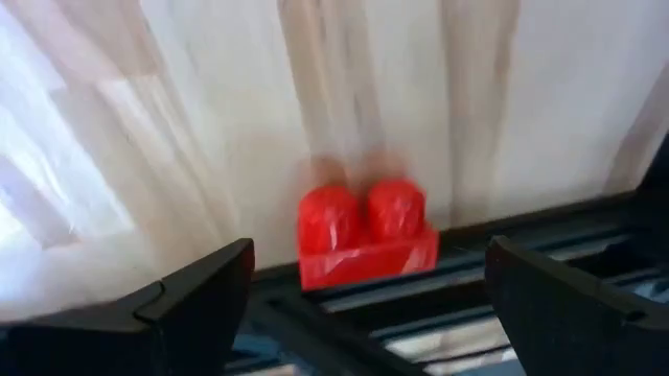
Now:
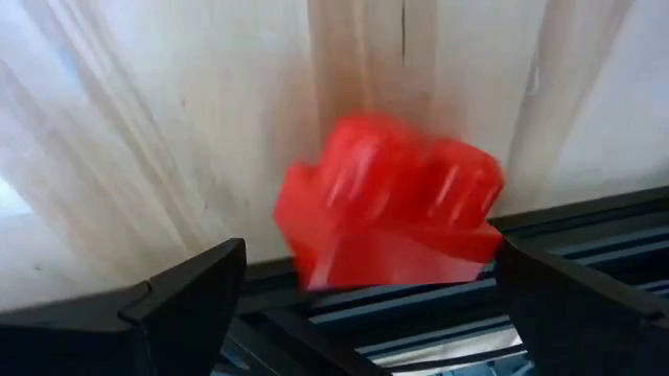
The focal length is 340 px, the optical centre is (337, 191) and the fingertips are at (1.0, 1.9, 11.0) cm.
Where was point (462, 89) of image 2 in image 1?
[405, 141]
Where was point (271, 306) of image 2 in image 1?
[288, 295]
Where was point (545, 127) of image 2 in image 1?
[474, 158]
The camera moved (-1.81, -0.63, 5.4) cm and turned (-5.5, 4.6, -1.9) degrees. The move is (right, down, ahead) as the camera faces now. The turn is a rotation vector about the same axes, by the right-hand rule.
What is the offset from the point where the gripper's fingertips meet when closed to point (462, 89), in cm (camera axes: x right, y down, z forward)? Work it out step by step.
Same point in image 1: (405, 141)
Lens distortion: small
Without the rotation = (405, 141) rotated by (5.5, -4.6, 1.9) degrees = (380, 110)
Disparity in x = 380 - 462 = -82 px
Pixels from centre = 380 - 337 = 43 px
Depth = (focal length · move right - pixels from centre · move ahead) / disparity = (340 · (-1.81) - 43 · 5.4) / (-82) = (-615.4 - 232.2) / (-82) = -847.6 / (-82) = 10.3 cm
Right of the camera = (x - centre x) · depth / focal length = (462 - 337) · 10.3 / 340 = 3.8 cm
Down from the camera = (y - centre y) · depth / focal length = (89 - 191) · 10.3 / 340 = -3.1 cm
From the fingertips = (right, down, depth) - fingertips = (3.8, -3.1, 10.3) - (1.0, 1.9, 11.0) = (2.8, -5.0, -0.7) cm
Between the fingers? no
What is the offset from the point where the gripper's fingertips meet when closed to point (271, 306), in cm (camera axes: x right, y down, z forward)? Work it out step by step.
Same point in image 1: (288, 295)
Lens distortion: small
Without the rotation = (288, 295) rotated by (5.5, -4.6, 1.9) degrees = (258, 259)
Disparity in y = 259 - 306 = -47 px
Pixels from centre = 259 - 191 = 68 px
Depth = (focal length · move down - pixels from centre · move ahead) / disparity = (340 · (-0.63) - 68 · 5.4) / (-47) = (-214.2 - 367.2) / (-47) = -581.4 / (-47) = 12.4 cm
Right of the camera = (x - centre x) · depth / focal length = (271 - 337) · 12.4 / 340 = -2.4 cm
Down from the camera = (y - centre y) · depth / focal length = (306 - 191) · 12.4 / 340 = 4.2 cm
From the fingertips = (right, down, depth) - fingertips = (-2.4, 4.2, 12.4) - (1.0, 1.9, 11.0) = (-3.4, 2.3, 1.4) cm
Between the fingers? no
